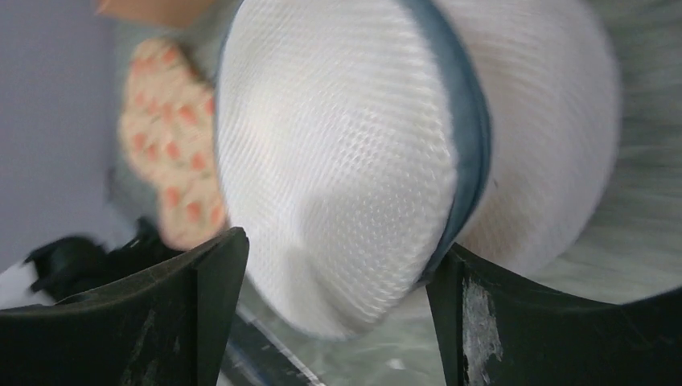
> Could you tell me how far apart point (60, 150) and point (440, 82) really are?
roughly 76.8 cm
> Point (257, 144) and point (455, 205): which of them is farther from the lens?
That's point (257, 144).
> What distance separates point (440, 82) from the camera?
Around 9.3 cm.
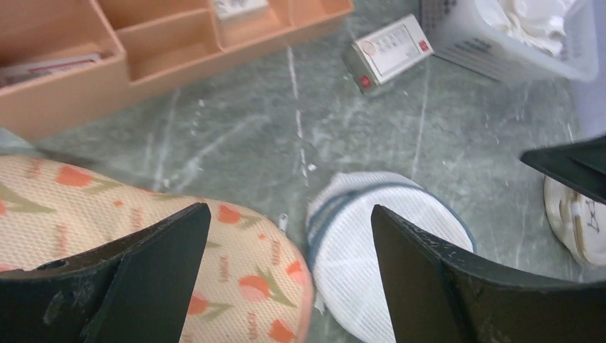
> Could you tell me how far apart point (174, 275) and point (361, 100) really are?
roughly 31.5 cm
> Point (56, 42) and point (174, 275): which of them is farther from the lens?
That's point (56, 42).
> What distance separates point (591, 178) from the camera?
Around 28.8 cm.
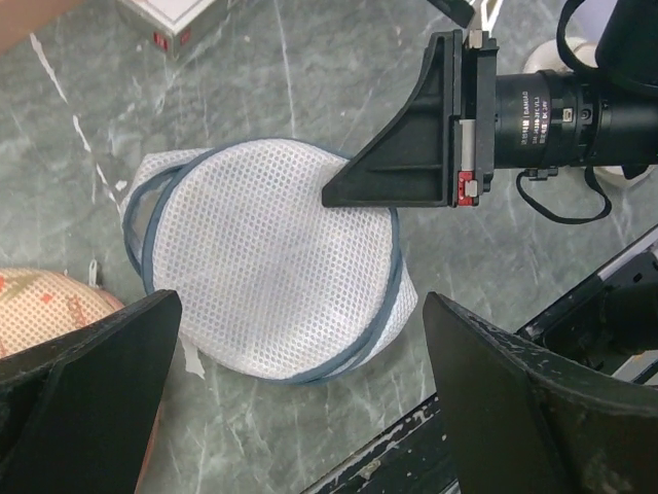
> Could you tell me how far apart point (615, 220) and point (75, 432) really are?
roughly 55.6 cm
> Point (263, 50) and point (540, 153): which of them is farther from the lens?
That's point (263, 50).
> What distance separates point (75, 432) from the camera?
Around 8.7 cm.
